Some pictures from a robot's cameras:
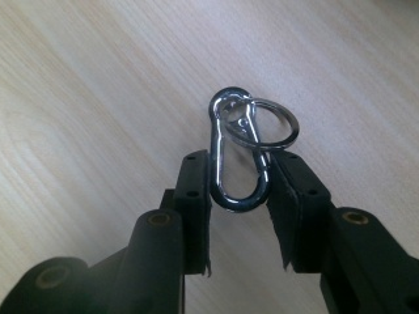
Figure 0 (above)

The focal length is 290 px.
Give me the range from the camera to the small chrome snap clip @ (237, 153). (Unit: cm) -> about 10.6 centimeters
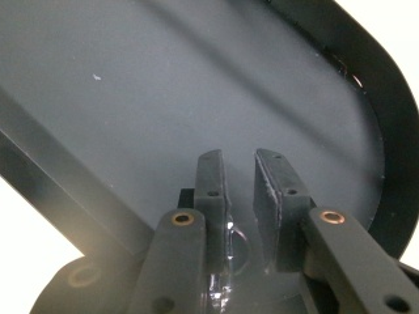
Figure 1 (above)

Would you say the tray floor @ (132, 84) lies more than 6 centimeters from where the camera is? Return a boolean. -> true
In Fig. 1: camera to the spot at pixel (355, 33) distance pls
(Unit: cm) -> about 13.0 centimeters
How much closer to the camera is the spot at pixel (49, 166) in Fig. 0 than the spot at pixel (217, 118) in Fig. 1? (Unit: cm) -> 2.2 centimeters
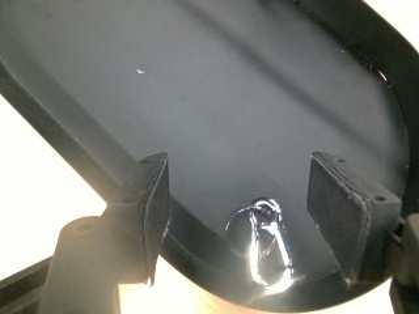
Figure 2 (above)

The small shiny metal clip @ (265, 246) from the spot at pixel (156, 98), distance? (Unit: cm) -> about 10.5 centimeters
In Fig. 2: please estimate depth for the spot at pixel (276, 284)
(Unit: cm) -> about 15.5 centimeters
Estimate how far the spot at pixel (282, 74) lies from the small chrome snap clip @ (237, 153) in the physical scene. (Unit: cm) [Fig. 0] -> about 4.1 centimeters
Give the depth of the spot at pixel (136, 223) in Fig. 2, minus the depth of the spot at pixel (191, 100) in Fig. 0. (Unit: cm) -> -5.3 centimeters
